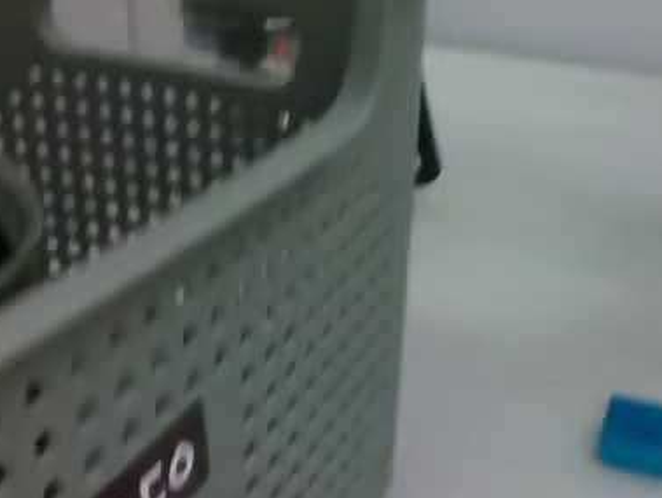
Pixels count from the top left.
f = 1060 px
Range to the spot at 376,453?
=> In camera coordinates, the spot at 376,453 has a depth of 13.5 in.
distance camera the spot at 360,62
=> The distance from the camera to the spot at 360,62 is 10.3 in.
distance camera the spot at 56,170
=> The spot at 56,170 has a depth from the camera of 17.2 in.
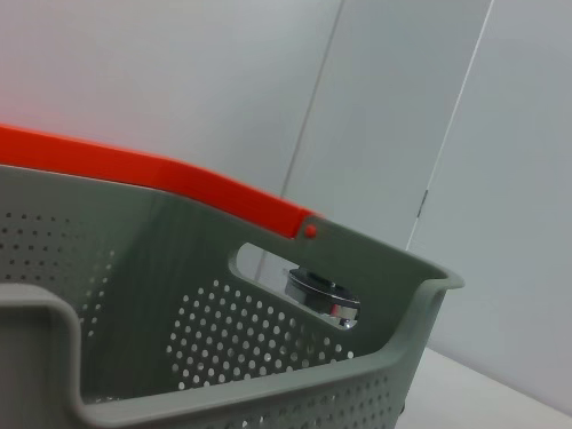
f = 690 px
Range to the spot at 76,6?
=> In camera coordinates, the spot at 76,6 has a depth of 17.5 in.
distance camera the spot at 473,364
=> The distance from the camera to the spot at 473,364 is 37.4 in.
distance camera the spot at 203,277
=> The spot at 203,277 has a depth from the camera of 20.3 in.
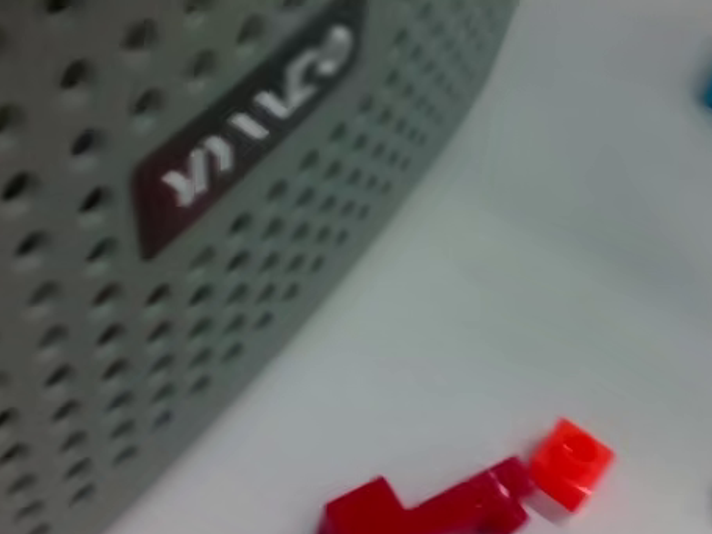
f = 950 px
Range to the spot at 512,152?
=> In camera coordinates, the spot at 512,152 has a depth of 12.0 in.
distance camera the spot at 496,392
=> The distance from the camera to the spot at 496,392 is 9.7 in.
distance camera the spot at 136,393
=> The spot at 136,393 has a depth from the camera of 6.5 in.
